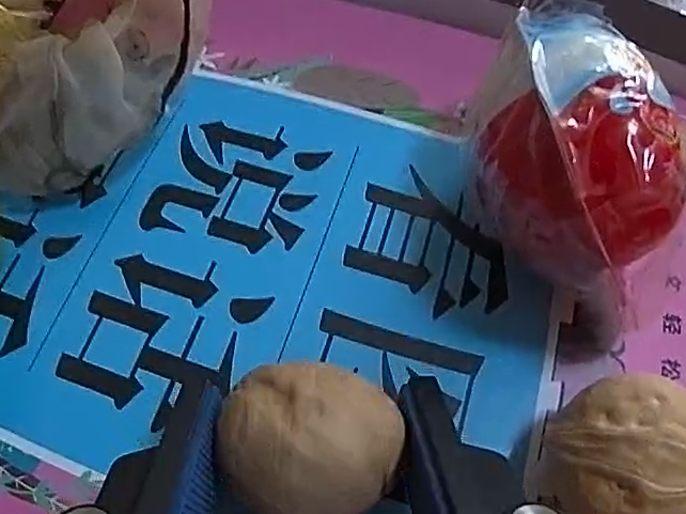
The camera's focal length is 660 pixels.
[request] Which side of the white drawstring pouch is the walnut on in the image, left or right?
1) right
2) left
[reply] 1
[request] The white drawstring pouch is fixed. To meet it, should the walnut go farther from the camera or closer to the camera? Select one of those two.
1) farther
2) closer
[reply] 1
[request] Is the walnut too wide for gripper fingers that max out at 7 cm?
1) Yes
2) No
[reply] 2
